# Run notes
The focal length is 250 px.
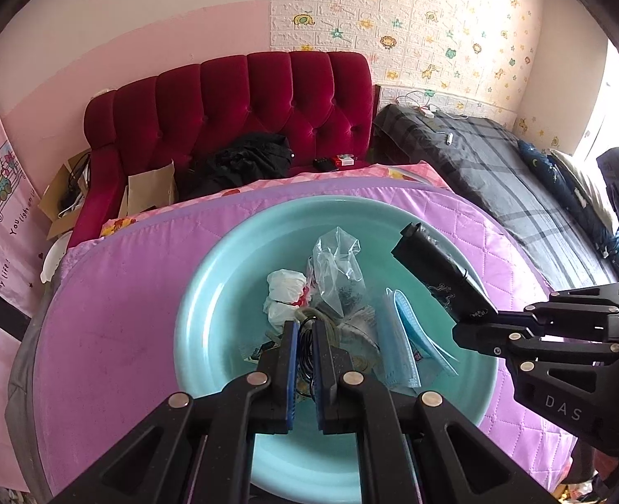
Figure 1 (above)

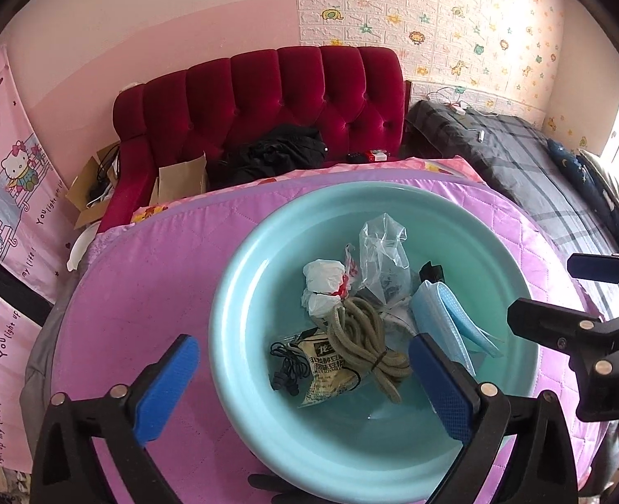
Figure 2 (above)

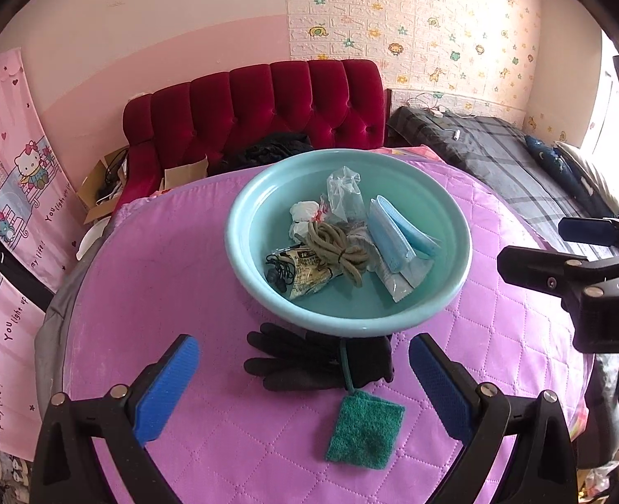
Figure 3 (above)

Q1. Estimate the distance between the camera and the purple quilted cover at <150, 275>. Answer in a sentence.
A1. The depth of the purple quilted cover at <150, 275> is 0.324 m.

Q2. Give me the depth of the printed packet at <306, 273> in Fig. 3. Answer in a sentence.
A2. The printed packet at <306, 273> in Fig. 3 appears at a camera distance of 0.281 m.

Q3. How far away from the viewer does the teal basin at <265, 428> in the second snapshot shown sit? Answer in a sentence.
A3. The teal basin at <265, 428> in the second snapshot shown is at a depth of 0.129 m.

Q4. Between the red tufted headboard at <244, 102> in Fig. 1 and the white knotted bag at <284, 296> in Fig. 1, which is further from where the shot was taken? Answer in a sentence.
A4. In terms of distance to the camera, between the white knotted bag at <284, 296> in Fig. 1 and the red tufted headboard at <244, 102> in Fig. 1 the larger belongs to the red tufted headboard.

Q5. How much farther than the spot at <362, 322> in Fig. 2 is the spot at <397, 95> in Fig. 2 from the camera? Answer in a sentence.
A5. Depth-wise, the spot at <397, 95> in Fig. 2 exceeds the spot at <362, 322> in Fig. 2 by 0.710 m.

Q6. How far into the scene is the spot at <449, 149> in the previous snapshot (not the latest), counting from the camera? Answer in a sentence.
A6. Seen from the camera, the spot at <449, 149> in the previous snapshot (not the latest) lies at a depth of 0.944 m.

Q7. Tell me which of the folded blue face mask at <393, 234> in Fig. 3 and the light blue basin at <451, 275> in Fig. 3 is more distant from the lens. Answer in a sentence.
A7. Of the folded blue face mask at <393, 234> in Fig. 3 and the light blue basin at <451, 275> in Fig. 3, the more remote from the camera is the folded blue face mask.

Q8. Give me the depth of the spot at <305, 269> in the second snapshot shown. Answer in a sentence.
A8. The photo places the spot at <305, 269> in the second snapshot shown at a depth of 0.249 m.

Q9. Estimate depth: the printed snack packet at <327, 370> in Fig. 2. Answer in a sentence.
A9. The range from the camera to the printed snack packet at <327, 370> in Fig. 2 is 0.193 m.

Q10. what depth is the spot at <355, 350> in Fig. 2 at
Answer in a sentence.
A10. From the lens, the spot at <355, 350> in Fig. 2 is about 0.182 m away.

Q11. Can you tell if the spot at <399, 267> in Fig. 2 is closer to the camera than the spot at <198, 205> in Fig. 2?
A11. Yes.

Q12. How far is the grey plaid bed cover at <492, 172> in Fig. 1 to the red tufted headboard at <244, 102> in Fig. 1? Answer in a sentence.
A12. The vector from the grey plaid bed cover at <492, 172> in Fig. 1 to the red tufted headboard at <244, 102> in Fig. 1 has a length of 1.128 m.

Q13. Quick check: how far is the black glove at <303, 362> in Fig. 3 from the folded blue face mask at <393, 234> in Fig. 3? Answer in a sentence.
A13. The distance from the black glove at <303, 362> in Fig. 3 to the folded blue face mask at <393, 234> in Fig. 3 is 0.163 m.

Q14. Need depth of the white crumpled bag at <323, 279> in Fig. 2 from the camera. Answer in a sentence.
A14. The white crumpled bag at <323, 279> in Fig. 2 is at a depth of 0.233 m.

